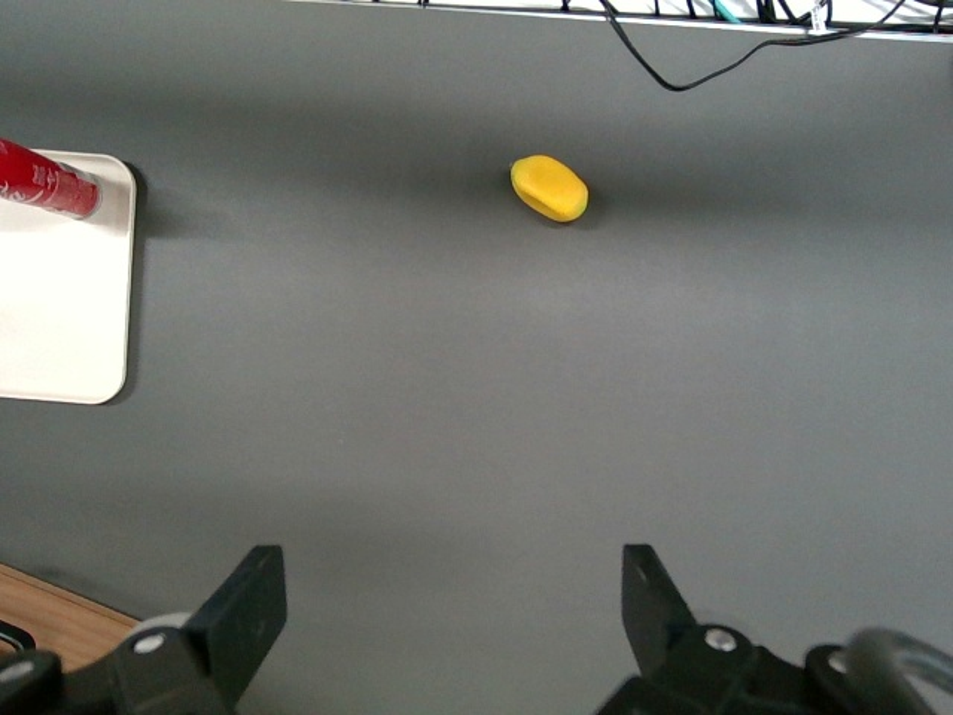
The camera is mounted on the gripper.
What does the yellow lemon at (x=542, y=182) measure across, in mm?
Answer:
51
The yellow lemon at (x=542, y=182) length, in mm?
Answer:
75
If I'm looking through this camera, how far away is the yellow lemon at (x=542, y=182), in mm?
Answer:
559
